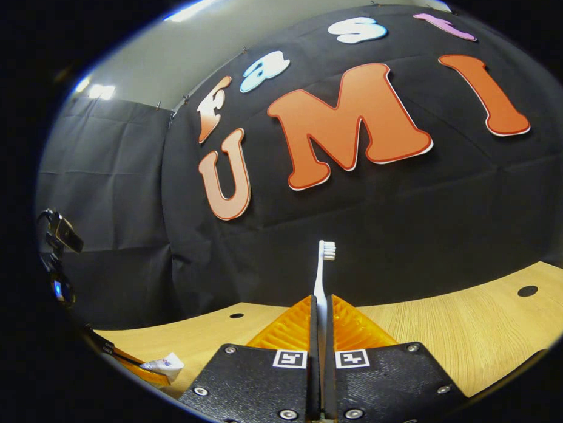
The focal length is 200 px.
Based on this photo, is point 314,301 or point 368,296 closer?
point 314,301

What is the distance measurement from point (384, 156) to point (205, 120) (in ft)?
2.564

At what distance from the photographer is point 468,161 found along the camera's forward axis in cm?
23.8

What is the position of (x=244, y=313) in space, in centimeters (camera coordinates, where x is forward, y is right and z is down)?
(59.1, -14.7, 39.9)

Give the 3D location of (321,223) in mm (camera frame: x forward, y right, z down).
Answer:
(478, 100, 33)

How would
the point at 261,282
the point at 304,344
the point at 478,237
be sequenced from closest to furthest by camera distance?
1. the point at 304,344
2. the point at 478,237
3. the point at 261,282

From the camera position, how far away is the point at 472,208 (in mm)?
249

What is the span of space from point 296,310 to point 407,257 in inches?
14.21

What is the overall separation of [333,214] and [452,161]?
0.309 meters

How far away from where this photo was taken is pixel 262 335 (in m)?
0.087

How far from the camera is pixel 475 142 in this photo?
214 millimetres

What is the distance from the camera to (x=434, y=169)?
0.958ft

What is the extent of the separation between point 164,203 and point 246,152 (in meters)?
0.642

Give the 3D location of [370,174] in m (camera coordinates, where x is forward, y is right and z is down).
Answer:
(0.381, 0.189, -0.092)

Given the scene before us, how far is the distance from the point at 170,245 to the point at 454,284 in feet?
3.745

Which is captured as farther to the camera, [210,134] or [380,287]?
[210,134]

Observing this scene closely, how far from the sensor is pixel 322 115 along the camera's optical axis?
0.419m

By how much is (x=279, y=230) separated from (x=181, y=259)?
24.17 inches

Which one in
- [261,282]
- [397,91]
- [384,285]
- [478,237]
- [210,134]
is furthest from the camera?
[210,134]

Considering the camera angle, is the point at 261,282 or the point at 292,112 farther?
the point at 261,282

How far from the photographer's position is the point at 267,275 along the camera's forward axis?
621 millimetres

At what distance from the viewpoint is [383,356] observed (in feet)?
0.169

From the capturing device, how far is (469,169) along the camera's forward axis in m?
0.239
